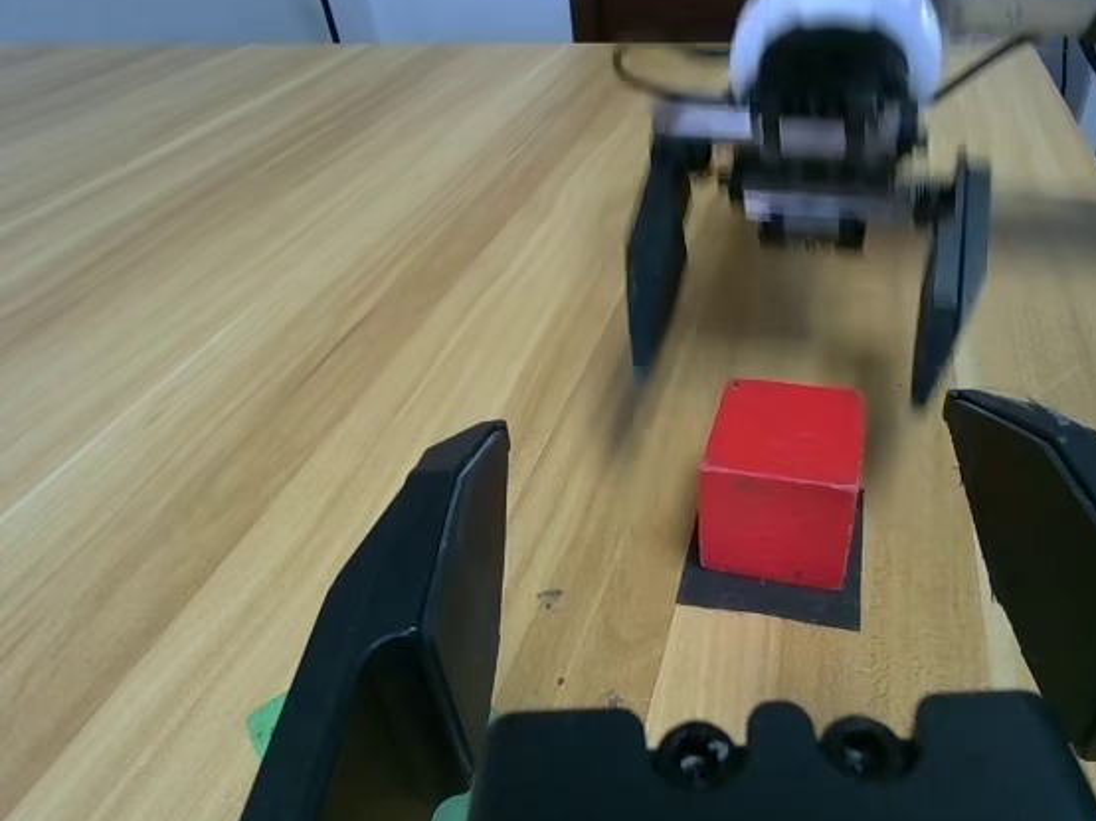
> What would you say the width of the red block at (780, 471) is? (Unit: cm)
3.9
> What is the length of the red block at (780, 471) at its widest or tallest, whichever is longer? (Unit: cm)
5.6
